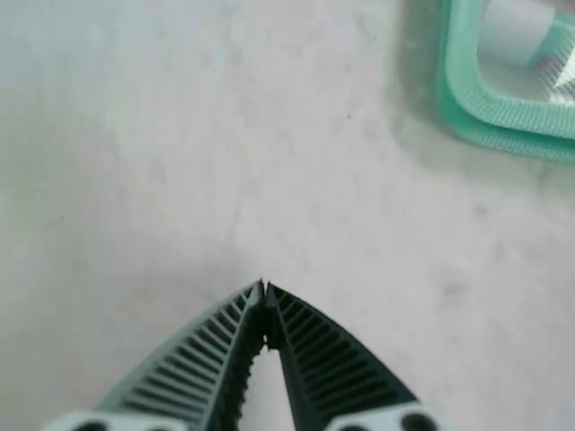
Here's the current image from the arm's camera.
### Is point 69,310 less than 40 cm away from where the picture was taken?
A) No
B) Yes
B) Yes

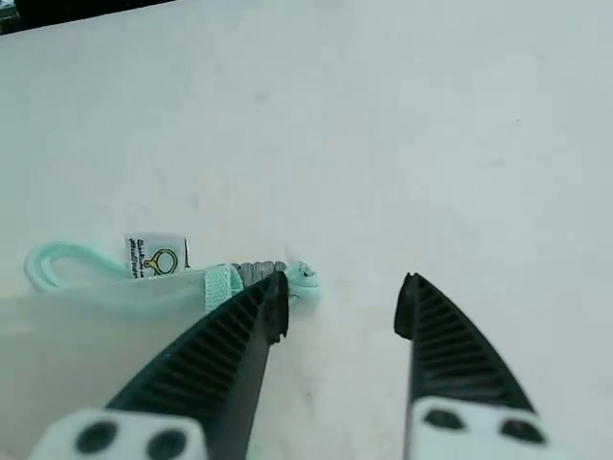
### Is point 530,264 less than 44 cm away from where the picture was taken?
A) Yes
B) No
A) Yes

